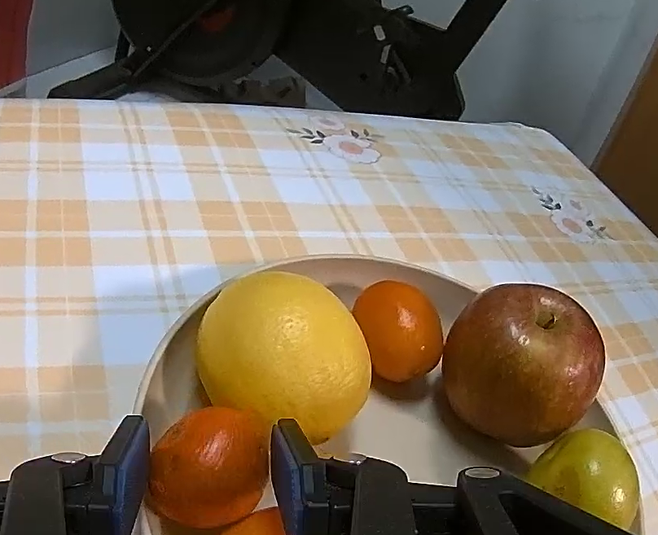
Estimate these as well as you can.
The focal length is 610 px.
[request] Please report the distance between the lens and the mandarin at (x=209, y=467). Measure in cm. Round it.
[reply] 15 centimeters
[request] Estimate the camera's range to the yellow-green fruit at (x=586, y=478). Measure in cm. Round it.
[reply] 18 centimeters
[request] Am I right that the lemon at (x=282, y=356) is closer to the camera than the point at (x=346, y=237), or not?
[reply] yes
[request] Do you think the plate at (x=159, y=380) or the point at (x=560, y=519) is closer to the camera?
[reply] the point at (x=560, y=519)
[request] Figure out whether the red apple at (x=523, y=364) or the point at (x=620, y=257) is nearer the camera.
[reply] the red apple at (x=523, y=364)
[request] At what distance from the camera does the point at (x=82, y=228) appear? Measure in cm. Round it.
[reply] 26 centimeters
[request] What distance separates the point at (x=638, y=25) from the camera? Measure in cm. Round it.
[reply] 110 centimeters
